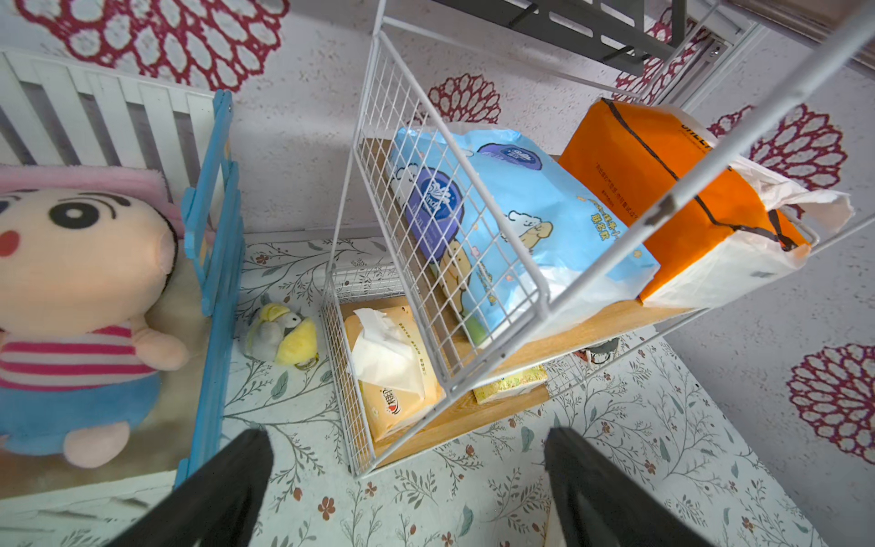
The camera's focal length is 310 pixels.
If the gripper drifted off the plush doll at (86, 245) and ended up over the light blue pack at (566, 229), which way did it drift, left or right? right
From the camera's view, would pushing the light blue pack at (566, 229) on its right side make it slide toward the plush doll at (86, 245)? yes
